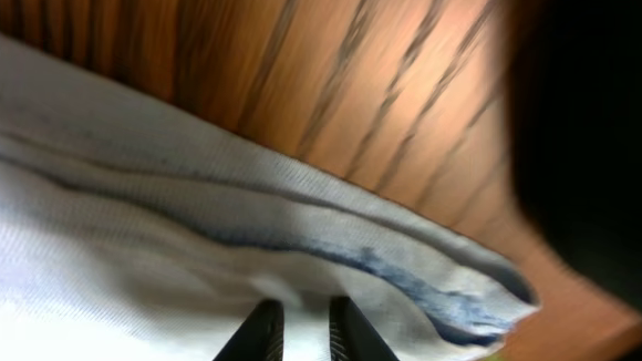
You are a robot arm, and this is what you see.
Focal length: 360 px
Query: Depth to pixel [546, 264], please. Answer in inches. Round it.
Result: 4 in.
Query: Pixel [399, 57] from pixel [179, 241], distance? Answer in inches. Round it.
Result: 2 in.
Query: For this image, determine the depth of pixel [559, 301]. Answer in inches. Round it.
Result: 5 in.
